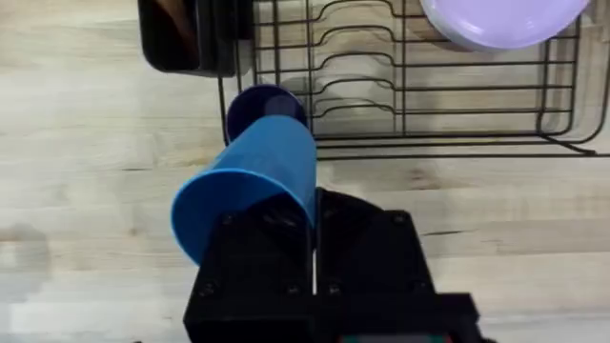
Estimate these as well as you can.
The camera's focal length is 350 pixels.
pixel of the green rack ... green rack not visible
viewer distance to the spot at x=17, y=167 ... 46.1 cm
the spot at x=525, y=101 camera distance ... 41.8 cm
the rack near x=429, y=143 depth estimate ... 43.1 cm
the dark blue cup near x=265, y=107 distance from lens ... 38.8 cm
